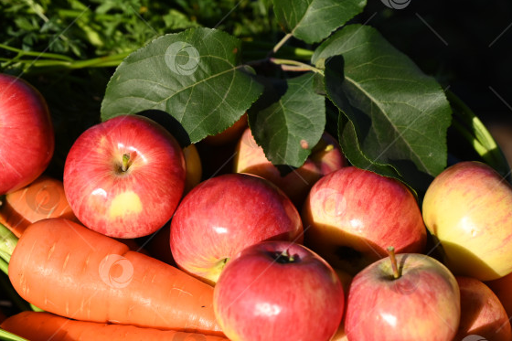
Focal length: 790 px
nearest to cam (the shiny red apple @ (279, 300)|the apple with yellow patch @ (124, 176)): The shiny red apple.
the broad leaf @ (385, 105) z-depth: 431mm.
width across the apple with yellow patch @ (124, 176): 65mm.
the broad leaf @ (385, 105) end-to-end length: 94mm.
